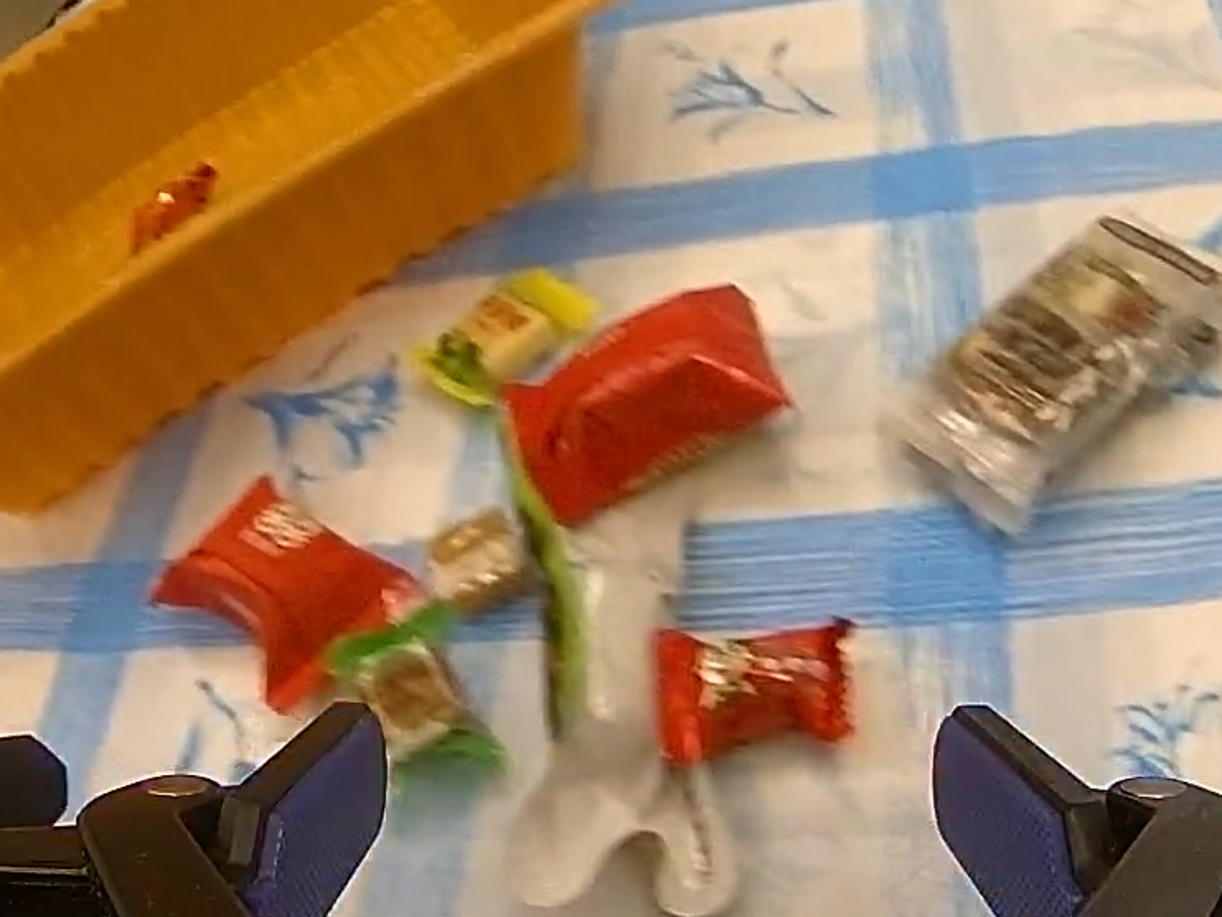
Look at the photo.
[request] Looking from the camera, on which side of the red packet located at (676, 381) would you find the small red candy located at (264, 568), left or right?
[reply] left
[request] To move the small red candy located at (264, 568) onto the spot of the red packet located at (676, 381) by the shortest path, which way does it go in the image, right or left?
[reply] right
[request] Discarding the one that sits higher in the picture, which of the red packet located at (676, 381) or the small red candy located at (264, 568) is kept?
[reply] the small red candy
